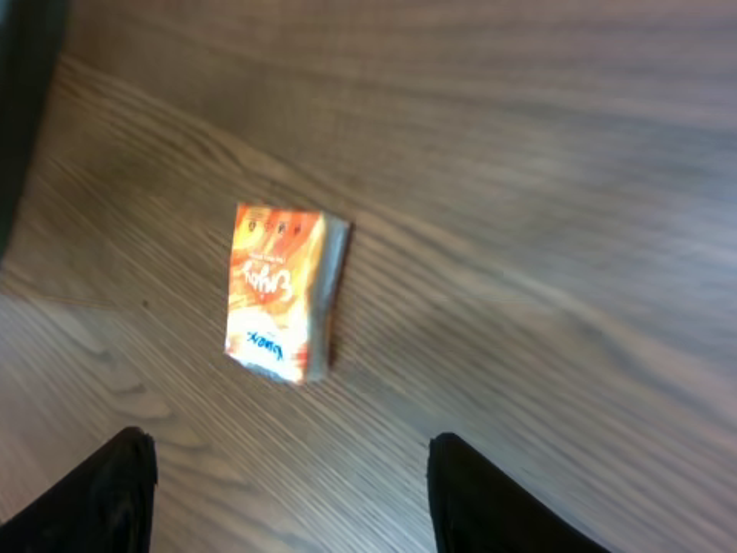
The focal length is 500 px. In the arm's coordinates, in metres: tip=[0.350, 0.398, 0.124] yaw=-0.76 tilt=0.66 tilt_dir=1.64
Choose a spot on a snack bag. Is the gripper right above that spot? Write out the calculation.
Snack bag: at (287, 243)
Spot straight below the gripper: (459, 357)
Gap right in the picture ≈ -0.067 m
Gap up in the picture ≈ 0.048 m
Picture right, in the arm's axes = (cos(yaw), sin(yaw)) = (cos(-0.76), sin(-0.76)) = (0.725, -0.689)
Picture up, in the arm's axes = (-sin(yaw), cos(yaw)) = (0.689, 0.725)
Move = gap right × picture right + gap up × picture up = -0.067 × (0.725, -0.689) + 0.048 × (0.689, 0.725) = (-0.016, 0.081) m
New position = tip + move = (0.350, 0.398) + (-0.016, 0.081) = (0.334, 0.479) m
Distance to move = √((-0.016)² + 0.081²) = 0.083 m
Lined up (within 0.02 m)? 0.083 ≥ 0.02, so no
